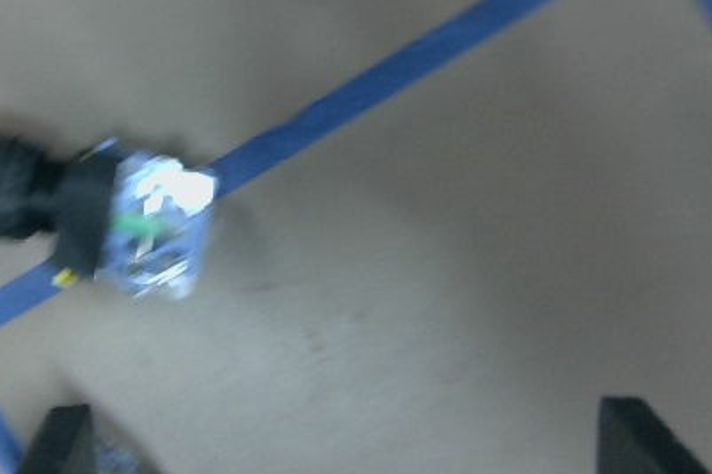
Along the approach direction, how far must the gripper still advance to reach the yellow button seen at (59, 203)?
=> roughly 0.050 meters
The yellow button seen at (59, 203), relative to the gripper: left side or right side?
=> left
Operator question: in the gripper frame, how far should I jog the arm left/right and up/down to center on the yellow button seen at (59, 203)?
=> 0.067 meters left / 0.032 meters up
